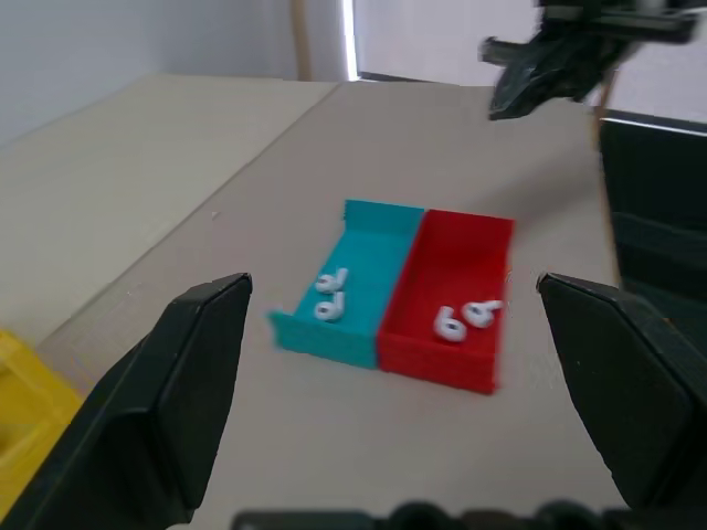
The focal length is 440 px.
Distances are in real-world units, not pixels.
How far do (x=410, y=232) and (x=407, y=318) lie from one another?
0.307ft

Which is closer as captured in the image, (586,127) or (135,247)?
(135,247)

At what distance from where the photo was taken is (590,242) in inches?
13.96

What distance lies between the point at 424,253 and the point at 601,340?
0.884ft

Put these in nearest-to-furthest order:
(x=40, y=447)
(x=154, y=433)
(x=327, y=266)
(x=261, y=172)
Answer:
(x=154, y=433) < (x=40, y=447) < (x=327, y=266) < (x=261, y=172)

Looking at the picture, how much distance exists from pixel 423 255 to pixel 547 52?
0.161 metres

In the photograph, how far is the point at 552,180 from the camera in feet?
1.442

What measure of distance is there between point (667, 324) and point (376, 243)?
29.7 cm

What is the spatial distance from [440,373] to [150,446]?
0.207 metres

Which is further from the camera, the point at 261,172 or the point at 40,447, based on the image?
the point at 261,172

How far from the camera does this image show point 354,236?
1.230 ft

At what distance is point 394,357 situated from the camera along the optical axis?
256mm

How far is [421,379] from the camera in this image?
258 mm

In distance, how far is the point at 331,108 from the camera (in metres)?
0.638

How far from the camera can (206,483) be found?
0.073 m

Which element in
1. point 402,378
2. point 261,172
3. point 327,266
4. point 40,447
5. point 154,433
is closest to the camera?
point 154,433

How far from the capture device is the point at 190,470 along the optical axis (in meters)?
0.068

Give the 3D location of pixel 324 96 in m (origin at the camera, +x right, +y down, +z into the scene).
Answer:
(-0.046, -0.272, 0.683)

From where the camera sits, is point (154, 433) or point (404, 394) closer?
point (154, 433)

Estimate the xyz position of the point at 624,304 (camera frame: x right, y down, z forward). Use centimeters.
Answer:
(4.9, 0.7, 7.7)

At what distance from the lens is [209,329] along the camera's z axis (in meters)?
0.075

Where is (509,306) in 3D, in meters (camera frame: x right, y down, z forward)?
(0.109, 0.027, 0.302)
